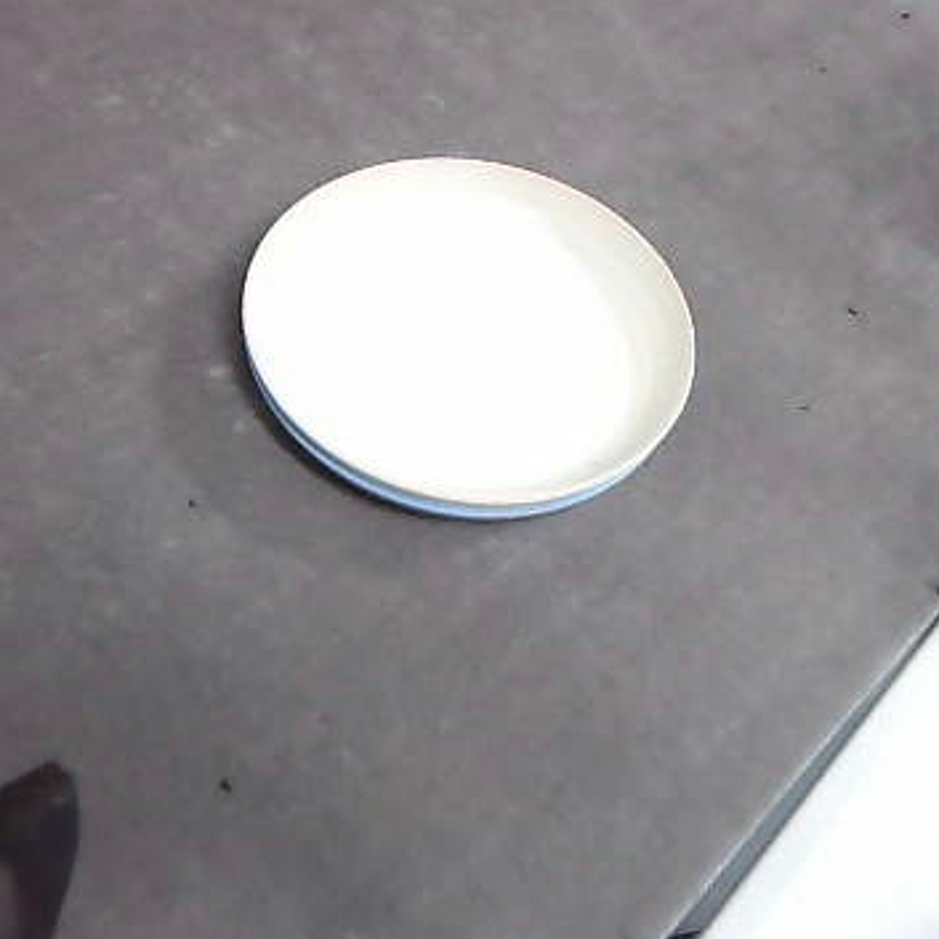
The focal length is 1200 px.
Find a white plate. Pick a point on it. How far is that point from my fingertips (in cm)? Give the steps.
Where the fingertips would meet: at (537, 791), depth ≈ 12.3 cm
White plate: at (469, 339), depth ≈ 56.3 cm
Forward = object depth - fingertip depth = 56.3 - 12.3 = 44.0 cm
Right of the fingertips ≈ -2.8 cm
Down from the fingertips ≈ -10.6 cm
Total distance = √(forward² + right² + down²) = √(44.0² + (-2.8)² + (-10.6)²) = 45.3 cm
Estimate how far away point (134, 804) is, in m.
0.435
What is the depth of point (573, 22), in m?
0.708
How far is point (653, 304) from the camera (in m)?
0.583
